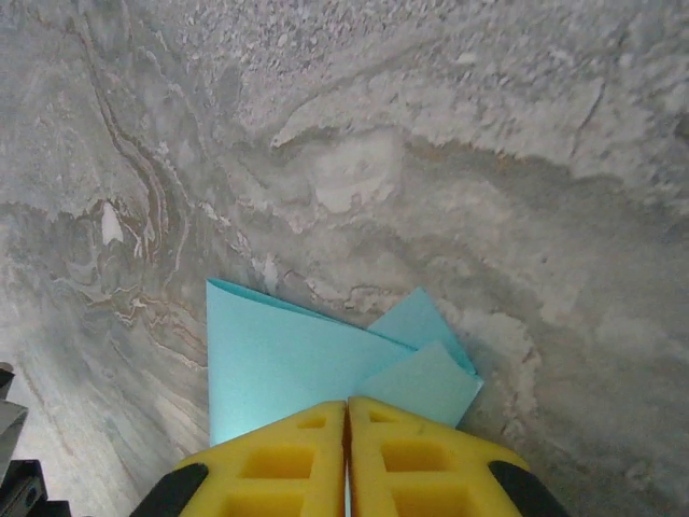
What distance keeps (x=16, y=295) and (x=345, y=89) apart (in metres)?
0.324

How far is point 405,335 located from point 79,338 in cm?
20.5

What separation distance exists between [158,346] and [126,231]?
4.8 cm

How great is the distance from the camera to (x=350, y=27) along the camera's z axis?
8.6 cm

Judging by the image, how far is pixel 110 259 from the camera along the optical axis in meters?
0.181

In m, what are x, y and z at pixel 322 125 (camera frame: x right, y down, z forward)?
(-0.005, -0.030, 0.094)

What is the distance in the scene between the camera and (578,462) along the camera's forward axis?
66 mm

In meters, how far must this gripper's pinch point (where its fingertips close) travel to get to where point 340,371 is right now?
0.011

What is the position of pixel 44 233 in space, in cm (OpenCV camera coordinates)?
(-17.5, -1.5, 24.1)

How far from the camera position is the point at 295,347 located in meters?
0.106

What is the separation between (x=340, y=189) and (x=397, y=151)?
1.6 cm

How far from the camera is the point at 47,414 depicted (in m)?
0.279

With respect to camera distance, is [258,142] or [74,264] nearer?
[258,142]

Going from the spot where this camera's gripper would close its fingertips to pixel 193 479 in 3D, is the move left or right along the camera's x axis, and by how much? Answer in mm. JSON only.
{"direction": "left", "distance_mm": 23}

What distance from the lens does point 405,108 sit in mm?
80

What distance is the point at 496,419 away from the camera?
7.4 centimetres

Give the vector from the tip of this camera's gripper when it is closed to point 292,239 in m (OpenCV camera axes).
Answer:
(-0.014, -0.040, 0.011)

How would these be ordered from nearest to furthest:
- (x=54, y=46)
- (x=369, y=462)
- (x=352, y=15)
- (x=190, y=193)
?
(x=369, y=462), (x=352, y=15), (x=190, y=193), (x=54, y=46)

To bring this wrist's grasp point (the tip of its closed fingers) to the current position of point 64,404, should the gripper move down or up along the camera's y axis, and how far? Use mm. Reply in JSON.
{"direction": "down", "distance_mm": 52}

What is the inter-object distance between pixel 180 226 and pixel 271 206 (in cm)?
4.8

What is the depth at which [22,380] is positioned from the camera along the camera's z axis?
319 millimetres

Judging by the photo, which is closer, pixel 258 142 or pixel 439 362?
pixel 439 362

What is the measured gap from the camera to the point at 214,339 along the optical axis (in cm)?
12.3

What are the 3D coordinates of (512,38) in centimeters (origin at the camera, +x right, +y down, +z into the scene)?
(2.6, -3.5, 6.6)

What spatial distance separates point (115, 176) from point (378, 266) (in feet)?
0.435

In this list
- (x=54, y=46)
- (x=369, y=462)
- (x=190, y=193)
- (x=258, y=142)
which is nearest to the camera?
(x=369, y=462)

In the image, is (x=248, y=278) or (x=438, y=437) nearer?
(x=438, y=437)
